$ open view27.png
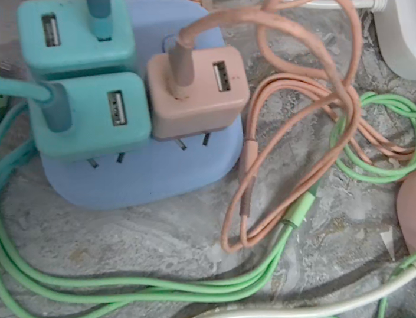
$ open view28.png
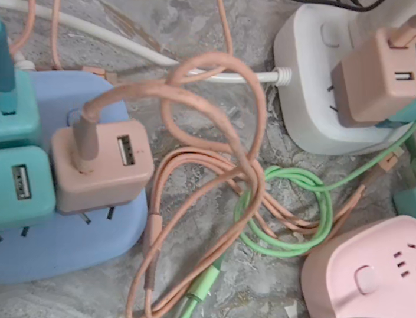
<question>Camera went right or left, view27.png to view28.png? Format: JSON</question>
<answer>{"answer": "right"}</answer>
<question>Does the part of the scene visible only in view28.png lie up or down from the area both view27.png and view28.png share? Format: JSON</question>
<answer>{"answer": "up"}</answer>
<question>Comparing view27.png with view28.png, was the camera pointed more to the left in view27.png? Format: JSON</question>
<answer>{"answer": "yes"}</answer>
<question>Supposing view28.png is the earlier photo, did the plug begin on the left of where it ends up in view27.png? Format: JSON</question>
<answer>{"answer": "yes"}</answer>
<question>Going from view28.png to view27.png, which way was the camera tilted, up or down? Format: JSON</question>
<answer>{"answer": "down"}</answer>
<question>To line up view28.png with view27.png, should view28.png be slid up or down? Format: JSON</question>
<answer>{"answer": "up"}</answer>
